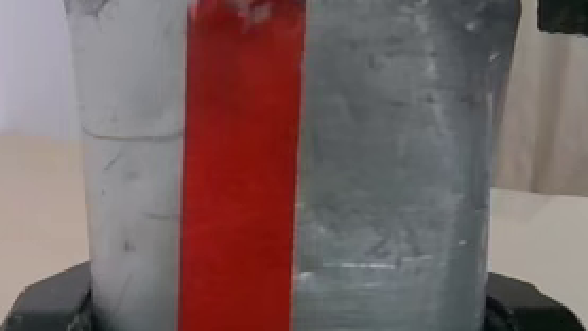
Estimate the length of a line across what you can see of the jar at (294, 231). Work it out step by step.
Actual size: about 3.5 cm
Opposite edges: (90, 231), (485, 231)
Apparent size = 485 - 90 = 395 px
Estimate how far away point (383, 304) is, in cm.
6.9
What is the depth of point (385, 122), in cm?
6.5
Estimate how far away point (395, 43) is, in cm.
6.4
